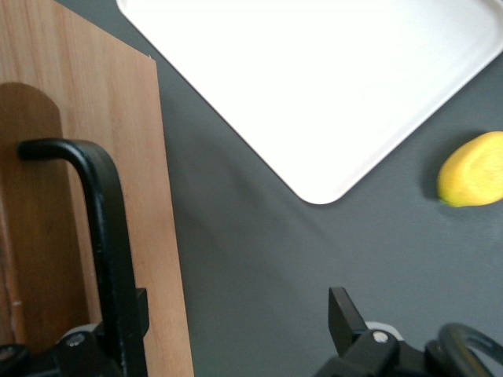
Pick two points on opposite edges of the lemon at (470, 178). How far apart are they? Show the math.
Real size ≈ 6.2 cm
Edges: (470, 141), (470, 205)
Size in the image = 205 − 141 = 64 px
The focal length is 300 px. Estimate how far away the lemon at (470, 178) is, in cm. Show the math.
Depth = focal length × real size / size in the image = 300 × 6.2 / 64 = 29.1 cm
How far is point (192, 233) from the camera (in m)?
0.395
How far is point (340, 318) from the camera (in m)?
0.115
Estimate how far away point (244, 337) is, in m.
0.395
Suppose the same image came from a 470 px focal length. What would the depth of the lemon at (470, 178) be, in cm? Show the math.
Depth = focal length × real size / size in the image = 470 × 6.2 / 64 = 45.5 cm
